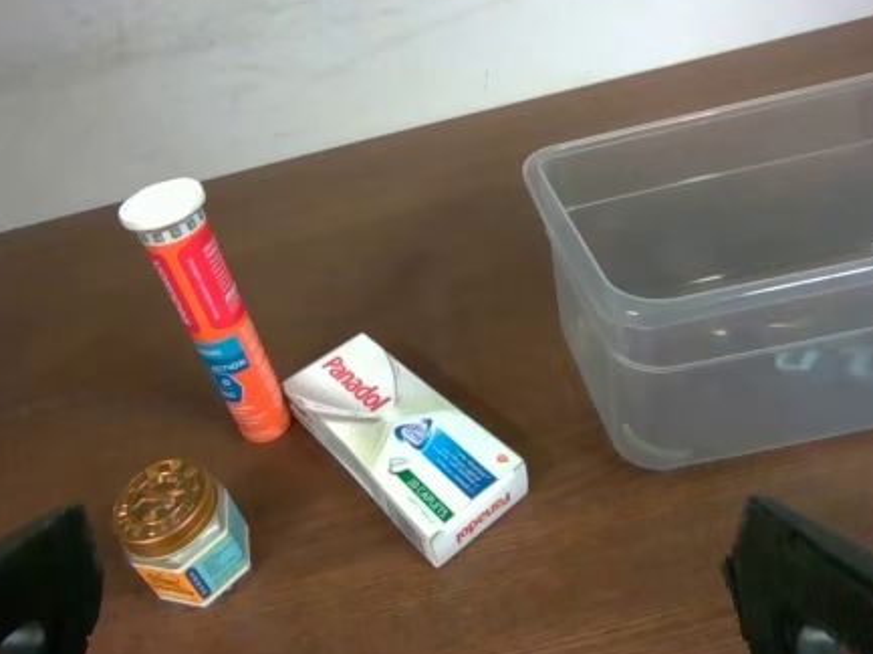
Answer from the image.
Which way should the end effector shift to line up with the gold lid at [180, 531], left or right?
From what I can see, left.
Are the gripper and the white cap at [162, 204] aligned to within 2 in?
No
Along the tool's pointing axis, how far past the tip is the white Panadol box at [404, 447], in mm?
About 154 mm.
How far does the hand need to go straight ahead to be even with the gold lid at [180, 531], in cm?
10.9 cm in the pointing direction.
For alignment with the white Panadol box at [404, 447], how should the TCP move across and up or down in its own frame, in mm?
Move the gripper 7 mm to the left and 105 mm down.
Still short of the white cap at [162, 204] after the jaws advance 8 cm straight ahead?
Yes
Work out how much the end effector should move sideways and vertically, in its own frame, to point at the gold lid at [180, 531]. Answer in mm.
In the end effector's frame, pointing the fingers straight at the gold lid at [180, 531] calls for a shift of 89 mm to the left and 110 mm down.
